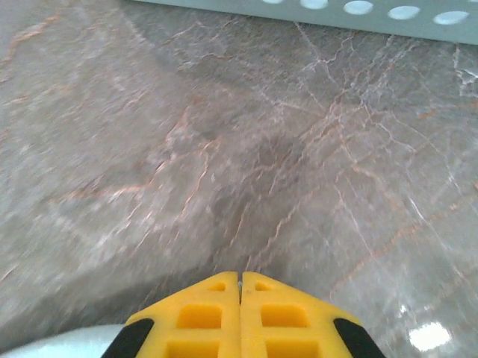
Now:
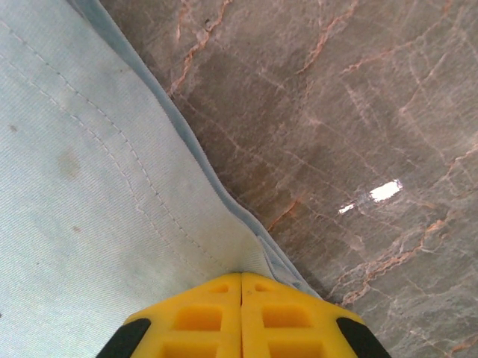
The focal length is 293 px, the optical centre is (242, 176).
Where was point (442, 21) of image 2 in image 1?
out of view
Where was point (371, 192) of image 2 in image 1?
out of view
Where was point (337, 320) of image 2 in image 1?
on the gripper
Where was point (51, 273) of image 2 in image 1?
out of view
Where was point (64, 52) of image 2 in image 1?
out of view
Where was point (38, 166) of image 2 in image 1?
out of view
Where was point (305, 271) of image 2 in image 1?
out of view
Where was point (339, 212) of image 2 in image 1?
out of view
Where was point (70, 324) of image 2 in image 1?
out of view
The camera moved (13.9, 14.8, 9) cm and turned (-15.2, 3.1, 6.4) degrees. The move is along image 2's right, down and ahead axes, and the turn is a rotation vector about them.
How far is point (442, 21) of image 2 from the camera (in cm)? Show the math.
Same point in image 1: out of view, so can't triangulate
Estimated depth: about 7.3 cm
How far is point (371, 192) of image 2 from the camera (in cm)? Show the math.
Same point in image 1: out of view, so can't triangulate
Estimated depth: about 8.7 cm
